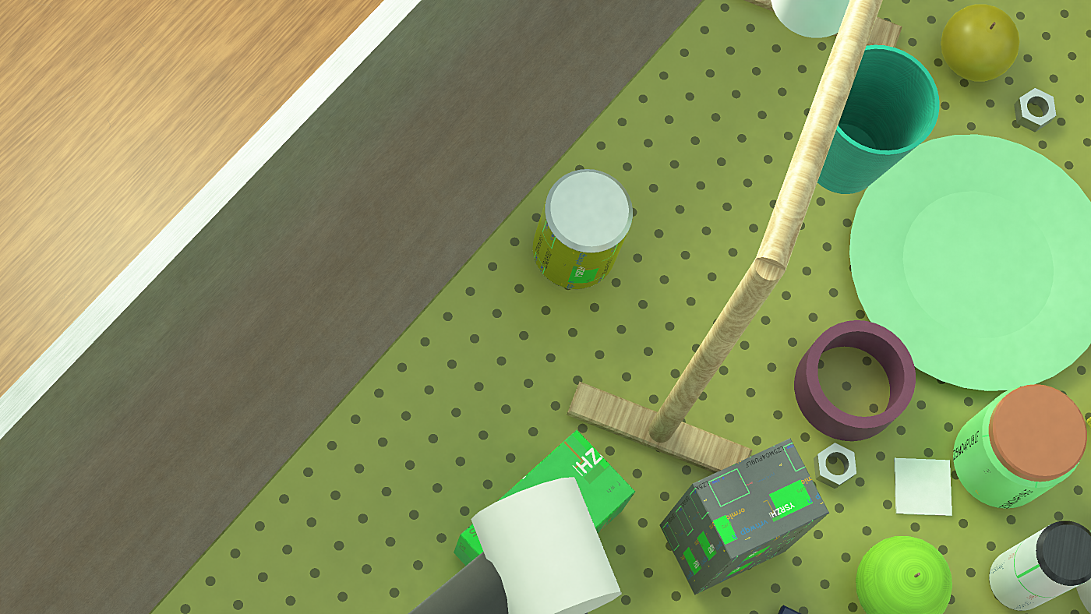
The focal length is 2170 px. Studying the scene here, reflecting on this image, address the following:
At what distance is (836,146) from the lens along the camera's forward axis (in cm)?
153.4

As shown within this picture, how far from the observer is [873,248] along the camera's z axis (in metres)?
1.937

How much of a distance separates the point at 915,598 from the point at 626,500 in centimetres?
25.0

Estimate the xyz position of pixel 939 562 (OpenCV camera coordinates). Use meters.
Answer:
(0.326, 0.212, 1.802)

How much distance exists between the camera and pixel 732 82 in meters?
1.982

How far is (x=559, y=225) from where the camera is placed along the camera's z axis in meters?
1.806

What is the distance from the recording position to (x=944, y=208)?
6.443 feet

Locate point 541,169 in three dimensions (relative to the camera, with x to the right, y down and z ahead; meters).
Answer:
(-0.005, -0.163, 2.577)

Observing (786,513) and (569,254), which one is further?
(569,254)

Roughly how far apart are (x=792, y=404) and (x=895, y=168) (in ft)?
0.787

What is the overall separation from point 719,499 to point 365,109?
40.9cm

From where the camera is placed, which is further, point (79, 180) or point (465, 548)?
point (79, 180)

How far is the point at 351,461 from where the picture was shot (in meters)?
1.841

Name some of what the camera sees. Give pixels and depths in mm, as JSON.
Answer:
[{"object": "cup", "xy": [880, 119], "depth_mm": 1609}, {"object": "can", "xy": [582, 228], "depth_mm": 1808}]

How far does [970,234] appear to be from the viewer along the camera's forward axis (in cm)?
195.9

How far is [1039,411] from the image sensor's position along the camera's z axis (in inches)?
71.01

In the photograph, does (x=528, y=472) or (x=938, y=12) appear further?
(x=938, y=12)

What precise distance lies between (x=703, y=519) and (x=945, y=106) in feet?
1.690
